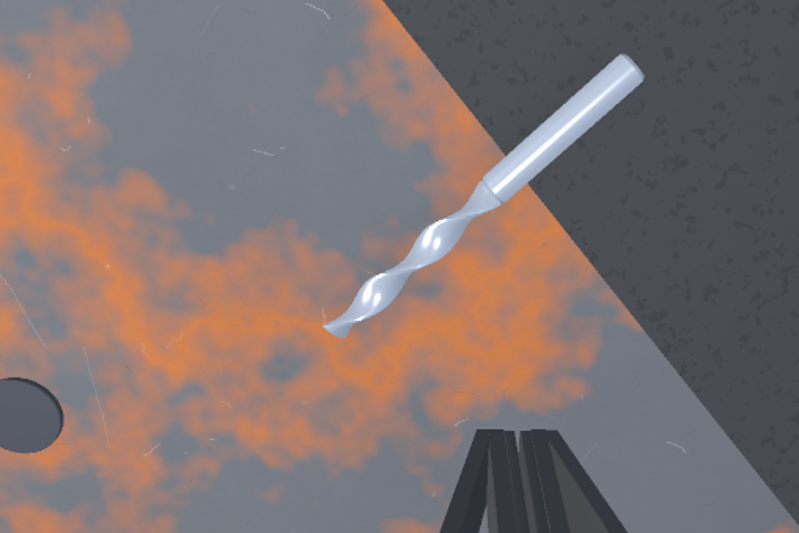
Q1. Fingertips to the coin, what's the distance in metres?
A1. Roughly 0.171 m.

Q2. Along the line the hand is pointing, how far ahead of the fingertips does the drill bit lie in metres?
A2. Roughly 0.093 m.

Q3. Gripper aimed at point (x=596, y=246), within 0.01 m?
A3. Nope.

Q4. Gripper aimed at point (x=384, y=508), within 0.04 m?
A4. Nope.

